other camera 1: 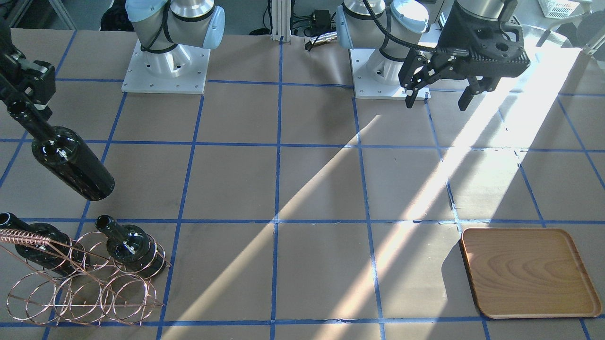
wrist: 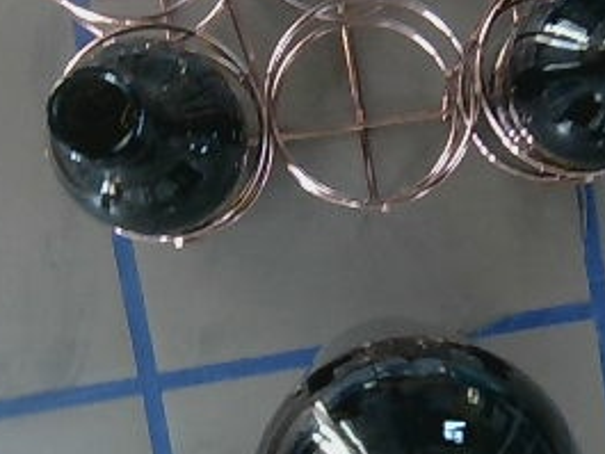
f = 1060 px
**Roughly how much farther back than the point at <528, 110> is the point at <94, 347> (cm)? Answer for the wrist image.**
14.8

